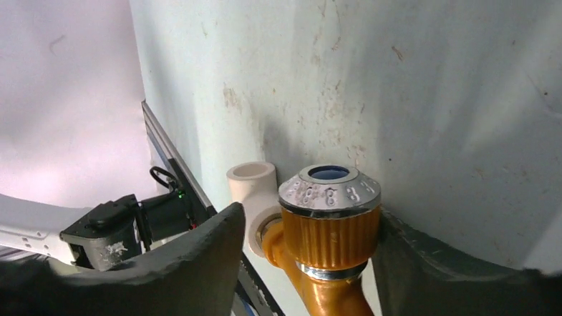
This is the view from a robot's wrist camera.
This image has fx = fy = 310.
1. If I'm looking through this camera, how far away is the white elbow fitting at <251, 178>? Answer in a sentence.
Seen from the camera, the white elbow fitting at <251, 178> lies at a depth of 0.203m.
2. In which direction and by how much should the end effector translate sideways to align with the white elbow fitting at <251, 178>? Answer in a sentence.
The lateral offset of the white elbow fitting at <251, 178> from the gripper fingertips is 0.035m left.
